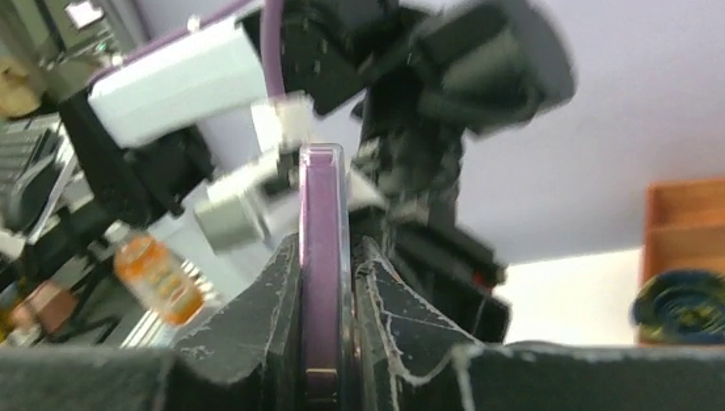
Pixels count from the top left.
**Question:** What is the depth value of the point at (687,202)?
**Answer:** Close to 68.8 cm.

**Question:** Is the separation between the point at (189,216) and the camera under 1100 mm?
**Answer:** Yes.

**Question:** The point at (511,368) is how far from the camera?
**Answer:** It's 3.4 cm away.

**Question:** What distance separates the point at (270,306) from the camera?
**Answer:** The camera is 9.4 cm from the point at (270,306).

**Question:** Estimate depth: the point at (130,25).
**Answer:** About 73.8 cm from the camera.

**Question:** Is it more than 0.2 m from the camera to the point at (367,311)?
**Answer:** No.

